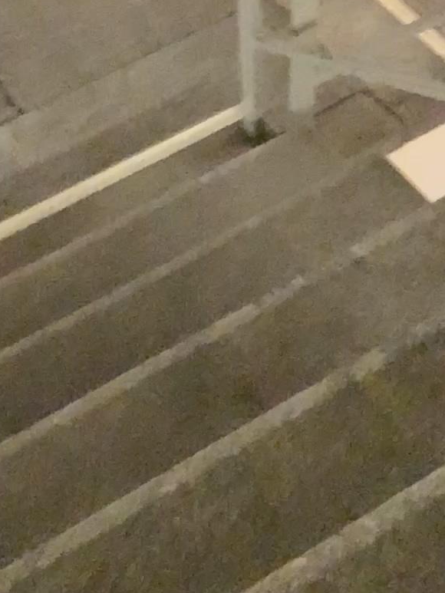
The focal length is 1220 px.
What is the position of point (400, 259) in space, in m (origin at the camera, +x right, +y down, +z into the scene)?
(0.35, -0.07, 2.46)

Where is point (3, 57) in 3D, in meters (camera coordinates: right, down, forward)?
(-0.67, -0.73, 3.67)

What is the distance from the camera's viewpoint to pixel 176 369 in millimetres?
2370

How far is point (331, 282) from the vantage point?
97.2 inches

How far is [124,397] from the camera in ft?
7.67

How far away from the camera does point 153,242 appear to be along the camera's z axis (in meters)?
2.84

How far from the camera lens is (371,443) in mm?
1981

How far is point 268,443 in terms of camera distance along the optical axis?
78.0 inches

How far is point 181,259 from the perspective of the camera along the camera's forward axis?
108 inches

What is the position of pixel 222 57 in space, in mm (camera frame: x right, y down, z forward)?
(0, -715, 3633)

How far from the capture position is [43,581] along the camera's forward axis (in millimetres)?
1922

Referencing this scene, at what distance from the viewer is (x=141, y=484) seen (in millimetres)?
2107
